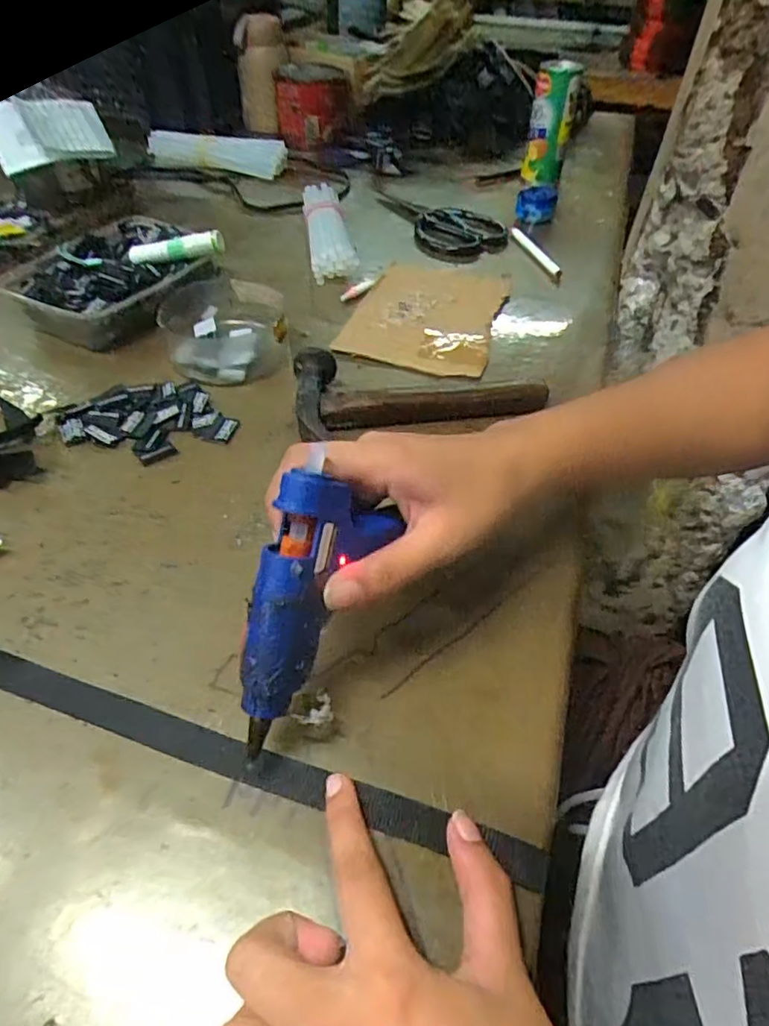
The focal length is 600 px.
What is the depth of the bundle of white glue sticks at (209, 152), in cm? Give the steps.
Edges: (148, 151), (287, 160)
Physical span ≈ 18.3 cm
Span in pixels = √((287 − 148)² + (160 − 151)²) = 139 px
Distance from the camera = focal length × physical span ÷ span in pixels = 600 × 18.3 ÷ 139 = 79.0 cm
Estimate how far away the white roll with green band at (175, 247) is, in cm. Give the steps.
Edges: (129, 260), (224, 240)
Physical span ≈ 8.5 cm
Span in pixels = √((224 − 129)² + (260 − 240)²) = 97 px
Distance from the camera = focal length × physical span ÷ span in pixels = 600 × 8.5 ÷ 97 = 52.6 cm
